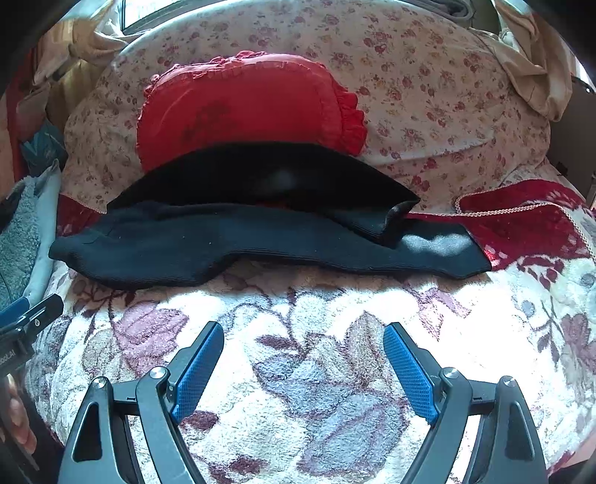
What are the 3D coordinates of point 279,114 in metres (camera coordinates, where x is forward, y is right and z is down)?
(0.290, -0.030, -0.224)

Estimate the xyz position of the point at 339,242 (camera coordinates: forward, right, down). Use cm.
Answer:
(24.3, 4.2, -2.3)

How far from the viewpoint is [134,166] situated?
42.1 cm

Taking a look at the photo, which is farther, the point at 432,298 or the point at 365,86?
the point at 365,86

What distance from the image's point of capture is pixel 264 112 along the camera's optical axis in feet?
0.941

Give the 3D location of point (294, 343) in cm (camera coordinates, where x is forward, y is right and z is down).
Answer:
(17.6, -0.4, 6.3)

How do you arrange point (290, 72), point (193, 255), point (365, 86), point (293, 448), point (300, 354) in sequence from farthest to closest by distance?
point (365, 86) → point (290, 72) → point (193, 255) → point (300, 354) → point (293, 448)

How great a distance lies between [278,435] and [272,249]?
15.7 centimetres

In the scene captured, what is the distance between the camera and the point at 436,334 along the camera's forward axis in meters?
0.170

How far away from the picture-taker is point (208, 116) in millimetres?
284

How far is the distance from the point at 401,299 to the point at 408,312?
1.5 centimetres

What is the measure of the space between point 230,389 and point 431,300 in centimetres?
19.7

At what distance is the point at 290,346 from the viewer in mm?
174

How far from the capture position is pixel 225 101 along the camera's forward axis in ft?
0.901

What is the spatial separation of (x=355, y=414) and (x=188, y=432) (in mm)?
125

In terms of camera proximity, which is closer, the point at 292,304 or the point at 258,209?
the point at 292,304

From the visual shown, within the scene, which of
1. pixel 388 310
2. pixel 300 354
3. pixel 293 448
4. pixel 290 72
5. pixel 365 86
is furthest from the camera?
pixel 365 86

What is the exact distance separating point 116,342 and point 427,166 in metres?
0.572

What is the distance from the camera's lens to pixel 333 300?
203 millimetres

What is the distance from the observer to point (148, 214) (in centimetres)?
30.7

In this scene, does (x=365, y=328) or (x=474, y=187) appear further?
(x=474, y=187)

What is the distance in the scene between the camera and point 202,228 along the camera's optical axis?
26.0cm

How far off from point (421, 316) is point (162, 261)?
0.274 m
